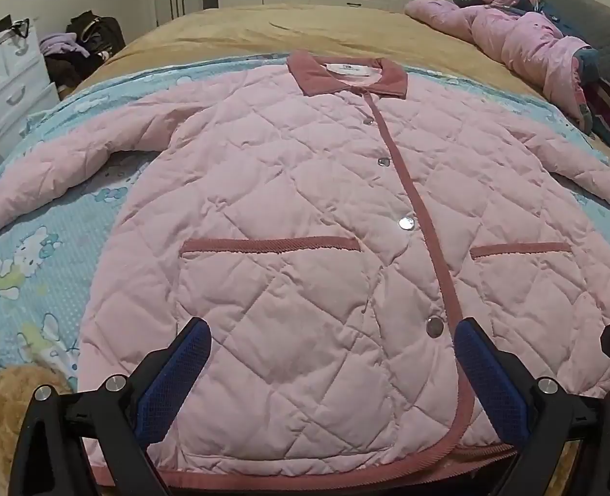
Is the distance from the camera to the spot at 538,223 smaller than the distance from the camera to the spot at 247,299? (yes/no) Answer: no
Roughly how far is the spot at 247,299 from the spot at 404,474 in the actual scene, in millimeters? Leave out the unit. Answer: 163
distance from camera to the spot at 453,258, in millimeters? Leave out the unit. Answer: 234
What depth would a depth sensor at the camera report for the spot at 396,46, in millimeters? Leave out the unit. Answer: 751
